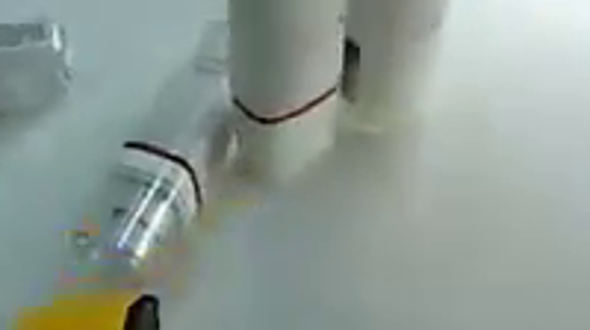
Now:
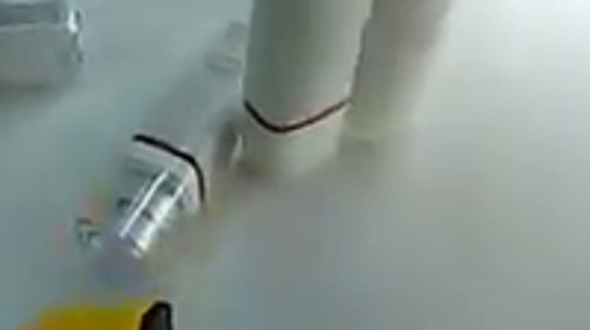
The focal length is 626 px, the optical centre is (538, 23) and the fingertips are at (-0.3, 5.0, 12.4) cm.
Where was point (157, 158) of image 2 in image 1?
[149, 164]
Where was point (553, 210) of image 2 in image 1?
[564, 183]
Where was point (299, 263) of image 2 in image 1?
[303, 258]
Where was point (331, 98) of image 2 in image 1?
[320, 86]
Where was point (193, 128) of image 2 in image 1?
[183, 130]
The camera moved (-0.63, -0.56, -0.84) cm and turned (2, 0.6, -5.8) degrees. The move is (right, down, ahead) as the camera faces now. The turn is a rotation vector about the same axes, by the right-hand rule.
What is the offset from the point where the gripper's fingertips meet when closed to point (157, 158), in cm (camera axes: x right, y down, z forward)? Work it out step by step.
Same point in image 1: (149, 164)
Lens distortion: too large to triangulate
Estimated depth ≈ 17.6 cm
Right of the camera ≈ -12.6 cm
Down from the camera ≈ 4.5 cm
Offset = (right, down, depth) - fingertips = (-12.6, 4.5, 17.6) - (-0.3, 5.0, 12.4) = (-12.3, -0.5, 5.2) cm
Would the fingertips close on that exact spot? no
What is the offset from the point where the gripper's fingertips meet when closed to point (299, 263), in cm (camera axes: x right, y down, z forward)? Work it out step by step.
Same point in image 1: (303, 258)
Lens distortion: noticeable, but triangulation still works here
Without the rotation = (303, 258) rotated by (-2, -0.6, 5.8) degrees = (268, 258)
Disparity in x = 268 - 299 = -31 px
Pixels from centre = 268 - 538 = -270 px
Depth = (focal length × move right - pixels from centre × move ahead) / disparity = (626 × (-0.63) - (-270) × (-0.84)) / (-31) = (-394.38 - 226.8) / (-31) = -621.18 / (-31) = 20.0 cm
Right of the camera ≈ -8.5 cm
Down from the camera ≈ 8.6 cm
Offset = (right, down, depth) - fingertips = (-8.5, 8.6, 20.0) - (-0.3, 5.0, 12.4) = (-8.2, 3.6, 7.6) cm
Would the fingertips close on that exact spot? no
